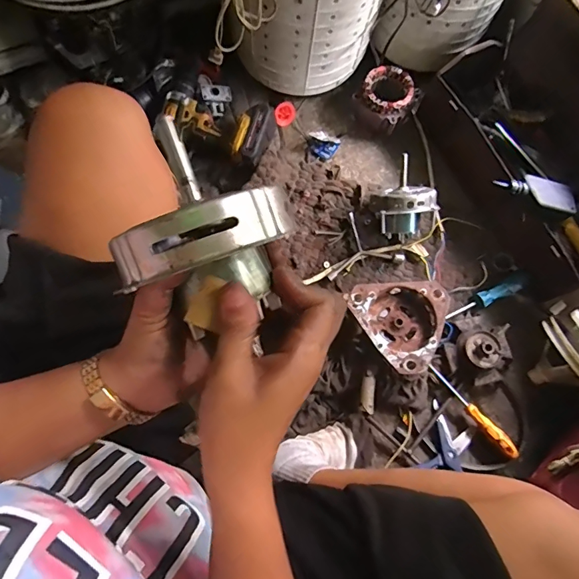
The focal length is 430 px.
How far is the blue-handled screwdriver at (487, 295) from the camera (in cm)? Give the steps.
Opposite edges: (445, 320), (527, 277)
Physical span across the line of sight ~ 16.7 cm
Span in the image = sqrt((527 - 445)**2 + (320 - 277)**2) = 93 px
Distance from the camera = focal length * physical span / span in the image = 430 * 16.7 / 93 = 77.2 cm
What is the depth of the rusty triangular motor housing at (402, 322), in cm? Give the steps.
Opposite edges: (343, 297), (449, 297)
Physical span across the line of sight ~ 18.3 cm
Span in the image = 449 - 343 = 106 px
Distance from the camera = focal length * physical span / span in the image = 430 * 18.3 / 106 = 74.2 cm
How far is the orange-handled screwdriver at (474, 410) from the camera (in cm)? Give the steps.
Opposite edges: (428, 366), (518, 457)
Physical span across the line of sight ~ 21.7 cm
Span in the image = sqrt((518 - 428)**2 + (457 - 366)**2) = 128 px
Distance from the camera = focal length * physical span / span in the image = 430 * 21.7 / 128 = 72.9 cm
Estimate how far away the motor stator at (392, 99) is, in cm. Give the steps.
Opposite edges: (359, 120), (410, 75)
Physical span across the line of sight ~ 13.3 cm
Span in the image = sqrt((410 - 359)**2 + (120 - 75)**2) = 68 px
Distance from the camera = focal length * physical span / span in the image = 430 * 13.3 / 68 = 84.1 cm
